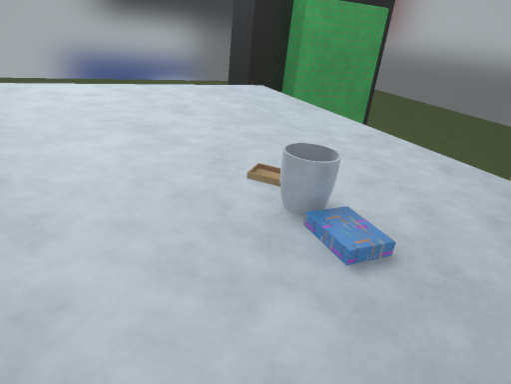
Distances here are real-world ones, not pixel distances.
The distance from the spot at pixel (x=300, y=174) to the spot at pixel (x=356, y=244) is 0.104 m.
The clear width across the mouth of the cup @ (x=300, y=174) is 0.066 m.
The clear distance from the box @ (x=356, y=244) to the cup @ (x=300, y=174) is 0.012 m.
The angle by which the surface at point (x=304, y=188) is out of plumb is 5°.
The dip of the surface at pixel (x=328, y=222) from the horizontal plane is 0°.
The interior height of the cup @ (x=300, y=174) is 0.067 m.
